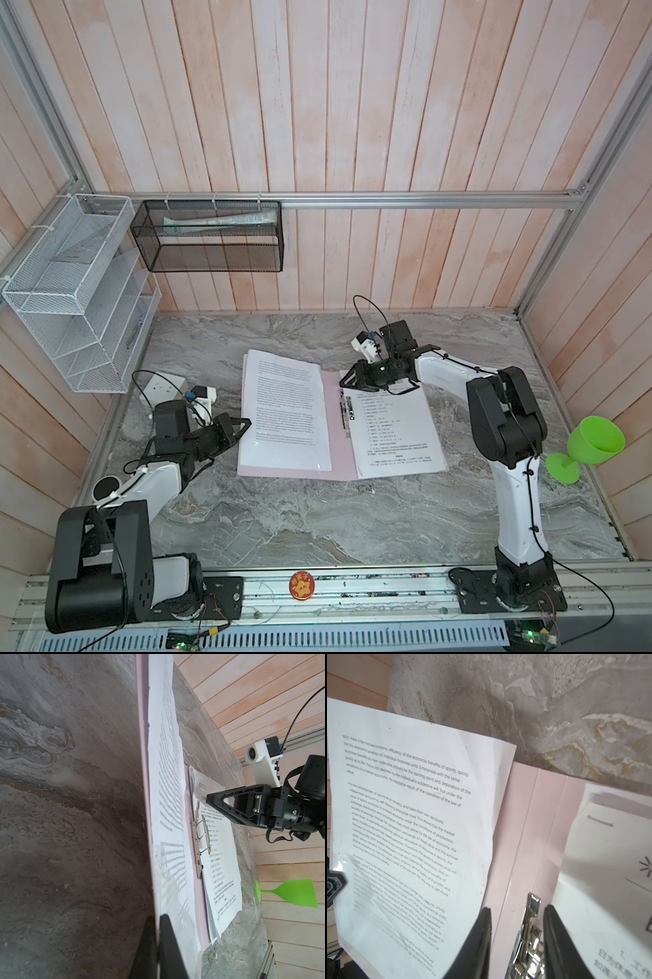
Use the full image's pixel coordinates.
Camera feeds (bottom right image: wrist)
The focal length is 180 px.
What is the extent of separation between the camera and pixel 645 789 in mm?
82

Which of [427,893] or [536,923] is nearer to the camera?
[536,923]

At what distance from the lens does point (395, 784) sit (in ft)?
0.610

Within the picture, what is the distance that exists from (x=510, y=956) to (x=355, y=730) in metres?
0.235

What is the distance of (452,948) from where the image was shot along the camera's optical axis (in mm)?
185

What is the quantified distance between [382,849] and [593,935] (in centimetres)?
21.0

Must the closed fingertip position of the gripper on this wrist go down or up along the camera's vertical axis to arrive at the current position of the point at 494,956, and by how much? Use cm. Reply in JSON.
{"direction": "down", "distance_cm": 6.1}

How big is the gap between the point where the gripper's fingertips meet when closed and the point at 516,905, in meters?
0.047

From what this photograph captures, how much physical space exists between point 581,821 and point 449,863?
0.396 ft

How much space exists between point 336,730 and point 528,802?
0.205m

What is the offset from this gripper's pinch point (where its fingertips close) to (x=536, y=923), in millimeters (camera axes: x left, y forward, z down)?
(-23, 32, 22)

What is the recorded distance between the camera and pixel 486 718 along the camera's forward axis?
18.1 cm

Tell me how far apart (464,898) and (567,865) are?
0.337 feet

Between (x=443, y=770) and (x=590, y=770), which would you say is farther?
(x=443, y=770)

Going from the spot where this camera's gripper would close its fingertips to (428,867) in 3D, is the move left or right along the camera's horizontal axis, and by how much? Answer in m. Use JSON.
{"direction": "left", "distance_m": 0.069}

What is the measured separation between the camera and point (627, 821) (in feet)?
0.272

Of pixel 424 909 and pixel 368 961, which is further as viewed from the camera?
pixel 368 961

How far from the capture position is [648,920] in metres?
0.077

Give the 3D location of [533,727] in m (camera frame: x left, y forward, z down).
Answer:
(-0.035, 0.136, -0.064)

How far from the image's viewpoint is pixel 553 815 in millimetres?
117

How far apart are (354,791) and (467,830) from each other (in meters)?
0.141

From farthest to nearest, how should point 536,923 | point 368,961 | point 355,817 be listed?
1. point 368,961
2. point 355,817
3. point 536,923

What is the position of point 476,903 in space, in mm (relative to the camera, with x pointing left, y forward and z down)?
(11, 163, 72)

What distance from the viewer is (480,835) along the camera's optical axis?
152mm

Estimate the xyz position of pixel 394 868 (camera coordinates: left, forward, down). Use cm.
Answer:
(9.9, 21.1, 5.1)

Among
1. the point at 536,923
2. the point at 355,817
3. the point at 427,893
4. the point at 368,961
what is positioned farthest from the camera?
the point at 368,961

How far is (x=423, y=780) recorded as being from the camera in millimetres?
170
